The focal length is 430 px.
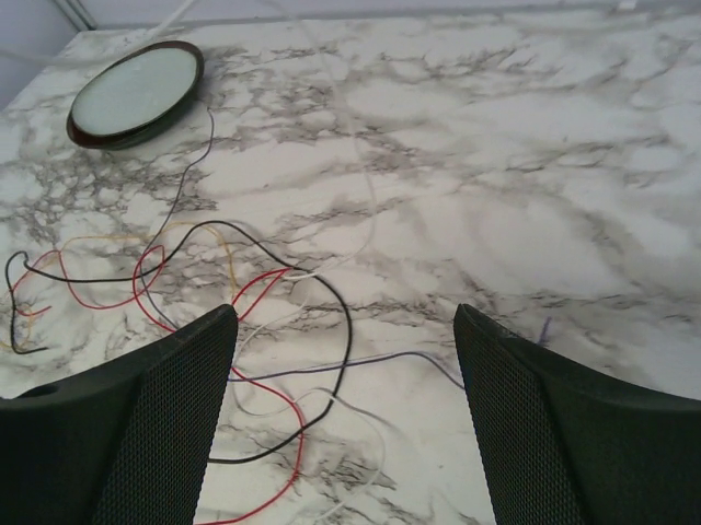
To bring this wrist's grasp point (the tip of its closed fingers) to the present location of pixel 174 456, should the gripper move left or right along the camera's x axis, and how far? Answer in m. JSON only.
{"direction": "left", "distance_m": 0.036}

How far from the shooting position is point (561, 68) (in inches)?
16.08

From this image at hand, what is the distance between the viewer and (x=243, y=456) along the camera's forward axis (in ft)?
0.98

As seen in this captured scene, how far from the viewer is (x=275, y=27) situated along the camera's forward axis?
59.7 cm

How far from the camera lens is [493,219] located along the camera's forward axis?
0.34m

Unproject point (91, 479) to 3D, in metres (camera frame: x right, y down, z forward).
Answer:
(-0.042, 0.035, 0.068)

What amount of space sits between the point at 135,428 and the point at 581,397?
82 millimetres

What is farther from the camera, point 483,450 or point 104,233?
point 104,233

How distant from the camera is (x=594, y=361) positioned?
270 millimetres

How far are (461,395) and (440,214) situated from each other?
150 millimetres

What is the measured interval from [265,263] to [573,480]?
13.17 inches

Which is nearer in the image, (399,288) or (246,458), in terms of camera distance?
(246,458)

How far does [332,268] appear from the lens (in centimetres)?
36.1

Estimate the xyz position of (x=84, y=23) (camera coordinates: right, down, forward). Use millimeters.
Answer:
(-513, -462, 814)

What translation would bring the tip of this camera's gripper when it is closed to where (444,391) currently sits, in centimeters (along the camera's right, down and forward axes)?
(6.7, 6.6, 13.7)

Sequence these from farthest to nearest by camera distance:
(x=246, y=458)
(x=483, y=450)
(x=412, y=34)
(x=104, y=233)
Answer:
(x=412, y=34) → (x=104, y=233) → (x=246, y=458) → (x=483, y=450)

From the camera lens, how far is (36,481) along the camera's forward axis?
0.193ft

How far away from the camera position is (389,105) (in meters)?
0.45

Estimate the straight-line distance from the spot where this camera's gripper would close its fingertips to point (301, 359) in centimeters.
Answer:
18.8

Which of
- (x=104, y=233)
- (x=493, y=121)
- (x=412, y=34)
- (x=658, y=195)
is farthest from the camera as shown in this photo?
(x=412, y=34)

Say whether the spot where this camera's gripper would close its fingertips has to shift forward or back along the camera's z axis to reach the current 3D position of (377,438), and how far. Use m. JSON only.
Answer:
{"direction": "forward", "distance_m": 0.133}

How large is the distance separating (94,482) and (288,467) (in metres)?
0.24

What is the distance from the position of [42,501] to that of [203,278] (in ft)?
1.14

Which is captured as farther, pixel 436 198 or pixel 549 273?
pixel 436 198

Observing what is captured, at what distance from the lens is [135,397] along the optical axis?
0.269 ft

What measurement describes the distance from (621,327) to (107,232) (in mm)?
489

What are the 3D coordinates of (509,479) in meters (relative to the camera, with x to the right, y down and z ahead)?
(0.038, 0.052, 0.102)
